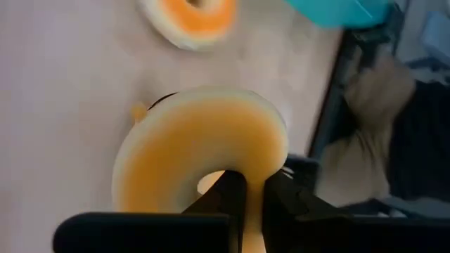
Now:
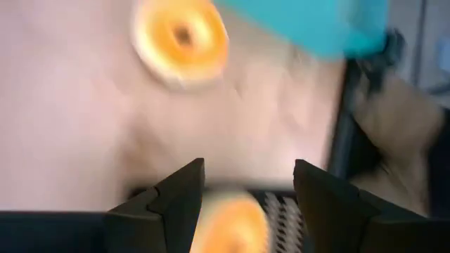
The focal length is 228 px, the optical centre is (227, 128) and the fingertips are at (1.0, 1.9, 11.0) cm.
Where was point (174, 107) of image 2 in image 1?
[181, 65]
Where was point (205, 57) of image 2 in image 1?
[214, 20]
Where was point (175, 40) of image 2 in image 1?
[186, 2]
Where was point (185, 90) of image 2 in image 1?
[192, 50]
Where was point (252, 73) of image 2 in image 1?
[256, 38]
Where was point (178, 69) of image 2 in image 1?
[187, 30]
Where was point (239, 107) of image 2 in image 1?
[241, 69]
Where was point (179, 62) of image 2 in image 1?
[189, 22]
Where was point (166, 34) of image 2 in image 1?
out of view
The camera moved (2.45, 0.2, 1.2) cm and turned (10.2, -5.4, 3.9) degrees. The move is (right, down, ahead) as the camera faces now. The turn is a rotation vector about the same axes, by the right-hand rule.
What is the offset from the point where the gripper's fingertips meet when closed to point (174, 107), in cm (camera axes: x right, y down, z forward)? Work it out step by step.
In image 1: (181, 65)
Lens distortion: small
With the camera's turn undone = (181, 65) rotated by (-10.2, 5.4, -3.9) degrees = (201, 110)
Shift in x = 201 − 174 = 27 px
Pixels from centre = 201 − 227 = -26 px
Depth = (focal length × move right − pixels from centre × move ahead) / shift = (228 × 2.45 − (-26) × 1.2) / 27 = (558.6 − (-31.2)) / 27 = 589.8 / 27 = 21.8 cm
Right of the camera = (x − centre x) × depth / focal length = (174 − 227) × 21.8 / 228 = -5.1 cm
Down from the camera = (y − centre y) × depth / focal length = (107 − 128) × 21.8 / 228 = -2.0 cm
From the fingertips = (right, down, depth) − fingertips = (-5.1, -2.0, 21.8) − (1.0, 1.9, 11.0) = (-6.1, -3.9, 10.8) cm
Would closing now pinch that exact spot? no
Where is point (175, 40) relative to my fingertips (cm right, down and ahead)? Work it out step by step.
In image 1: (186, 2)
Lens distortion: small
With the camera's turn undone = (186, 2) rotated by (-10.2, 5.4, -3.9) degrees = (204, 54)
Shift in x = 204 − 175 = 29 px
Pixels from centre = 204 − 227 = -23 px
Depth = (focal length × move right − pixels from centre × move ahead) / shift = (228 × 2.45 − (-23) × 1.2) / 29 = (558.6 − (-27.6)) / 29 = 586.2 / 29 = 20.2 cm
Right of the camera = (x − centre x) × depth / focal length = (175 − 227) × 20.2 / 228 = -4.6 cm
Down from the camera = (y − centre y) × depth / focal length = (40 − 128) × 20.2 / 228 = -7.8 cm
From the fingertips = (right, down, depth) − fingertips = (-4.6, -7.8, 20.2) − (1.0, 1.9, 11.0) = (-5.6, -9.7, 9.2) cm
Would closing now pinch that exact spot? no
